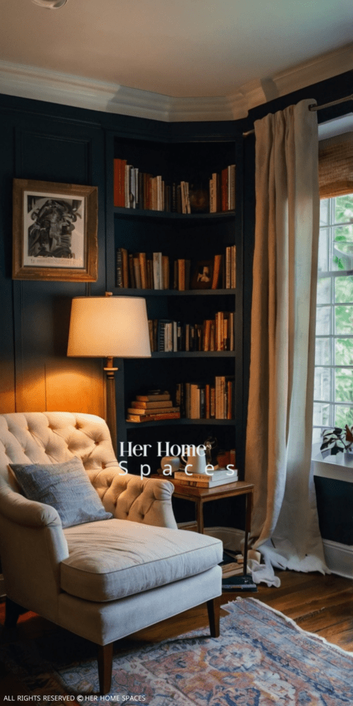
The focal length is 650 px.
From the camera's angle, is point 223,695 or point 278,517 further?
point 278,517

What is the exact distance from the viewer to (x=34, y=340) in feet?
11.9

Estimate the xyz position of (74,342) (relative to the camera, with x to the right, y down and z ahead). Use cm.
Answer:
(-55, -6, 344)

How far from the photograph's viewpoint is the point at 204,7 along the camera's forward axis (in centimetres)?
288

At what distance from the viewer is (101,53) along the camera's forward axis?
335 centimetres

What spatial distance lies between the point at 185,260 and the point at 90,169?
31.9 inches

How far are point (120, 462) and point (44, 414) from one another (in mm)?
615

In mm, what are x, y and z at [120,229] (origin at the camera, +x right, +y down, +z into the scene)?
(-351, -778, 4086)

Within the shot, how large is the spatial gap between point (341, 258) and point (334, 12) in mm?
1328

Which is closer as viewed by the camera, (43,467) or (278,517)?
(43,467)

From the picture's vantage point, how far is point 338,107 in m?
3.44

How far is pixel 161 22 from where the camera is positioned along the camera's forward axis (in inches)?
118

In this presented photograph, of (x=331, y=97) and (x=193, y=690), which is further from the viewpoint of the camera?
(x=331, y=97)

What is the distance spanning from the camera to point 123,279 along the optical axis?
12.9 feet

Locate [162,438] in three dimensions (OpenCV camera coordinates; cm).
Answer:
(-9, 56, 424)

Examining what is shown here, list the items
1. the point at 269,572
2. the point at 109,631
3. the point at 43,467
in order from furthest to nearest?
the point at 269,572
the point at 43,467
the point at 109,631

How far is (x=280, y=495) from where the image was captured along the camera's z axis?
362 cm

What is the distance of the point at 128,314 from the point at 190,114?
1.46 m

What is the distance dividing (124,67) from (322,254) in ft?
5.08

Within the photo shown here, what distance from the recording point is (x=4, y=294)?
352 cm

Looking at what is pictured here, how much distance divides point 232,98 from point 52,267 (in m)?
1.51

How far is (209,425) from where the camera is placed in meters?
4.27

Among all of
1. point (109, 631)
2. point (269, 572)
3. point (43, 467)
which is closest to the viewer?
point (109, 631)
